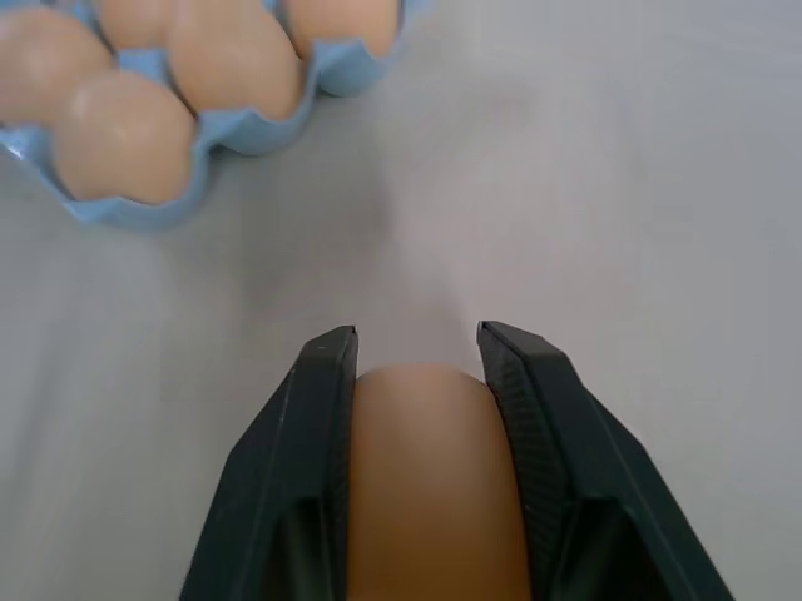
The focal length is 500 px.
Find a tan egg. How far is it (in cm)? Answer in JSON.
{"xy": [123, 134], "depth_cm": 12.6}
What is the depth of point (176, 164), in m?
0.137
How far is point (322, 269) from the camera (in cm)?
14.5
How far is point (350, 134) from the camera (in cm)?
16.8
